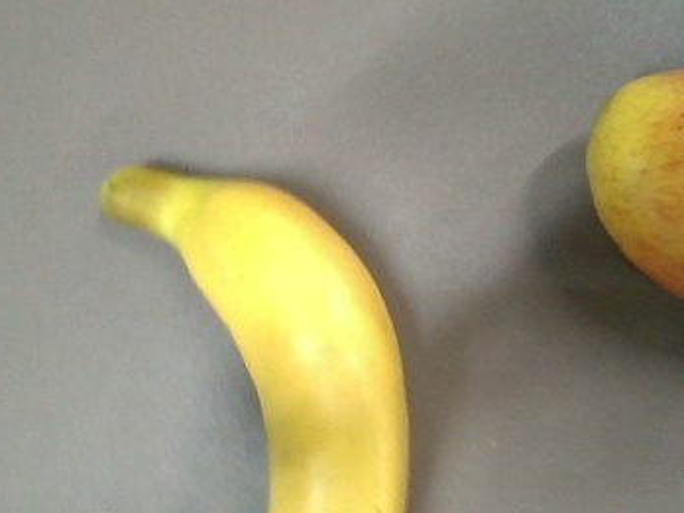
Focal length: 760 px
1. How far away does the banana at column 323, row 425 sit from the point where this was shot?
7.2 inches
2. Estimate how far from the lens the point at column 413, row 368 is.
8.5 inches
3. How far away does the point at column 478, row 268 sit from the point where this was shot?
8.3 inches
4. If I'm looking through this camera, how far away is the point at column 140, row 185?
8.4 inches
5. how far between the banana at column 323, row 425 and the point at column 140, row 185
3.3 inches
